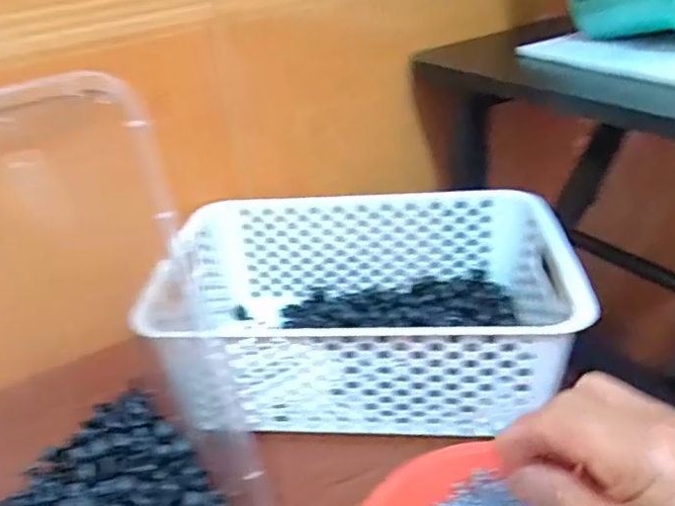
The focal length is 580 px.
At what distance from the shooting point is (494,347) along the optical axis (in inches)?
15.02

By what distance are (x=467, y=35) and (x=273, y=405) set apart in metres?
0.45

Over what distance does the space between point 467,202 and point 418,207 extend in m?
0.04

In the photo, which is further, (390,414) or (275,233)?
(275,233)

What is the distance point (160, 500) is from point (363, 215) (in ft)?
1.00

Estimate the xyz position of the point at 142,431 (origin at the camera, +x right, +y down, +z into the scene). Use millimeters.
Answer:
(-133, 122, 391)

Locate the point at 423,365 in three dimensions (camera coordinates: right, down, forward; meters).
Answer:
(0.057, 0.075, 0.396)

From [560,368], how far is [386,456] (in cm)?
13.9

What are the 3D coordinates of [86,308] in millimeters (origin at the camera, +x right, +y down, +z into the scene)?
(-345, 77, 778)

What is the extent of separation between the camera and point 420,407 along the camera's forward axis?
422 millimetres

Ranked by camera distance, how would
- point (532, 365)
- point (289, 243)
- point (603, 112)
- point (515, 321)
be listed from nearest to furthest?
point (532, 365) < point (603, 112) < point (515, 321) < point (289, 243)

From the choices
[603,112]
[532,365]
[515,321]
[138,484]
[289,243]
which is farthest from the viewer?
[289,243]

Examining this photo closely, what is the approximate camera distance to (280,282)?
23.35 inches

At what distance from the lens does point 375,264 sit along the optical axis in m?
0.57

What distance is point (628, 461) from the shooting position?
8.83 inches

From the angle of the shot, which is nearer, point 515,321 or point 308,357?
point 308,357

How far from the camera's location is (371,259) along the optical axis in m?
0.57

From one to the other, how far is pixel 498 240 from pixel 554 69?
16.0cm

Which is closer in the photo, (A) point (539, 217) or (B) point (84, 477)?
(B) point (84, 477)

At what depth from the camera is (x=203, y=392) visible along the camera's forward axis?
0.43 m

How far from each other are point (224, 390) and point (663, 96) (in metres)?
0.41

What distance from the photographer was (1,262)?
68.4cm

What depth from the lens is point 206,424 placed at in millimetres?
439
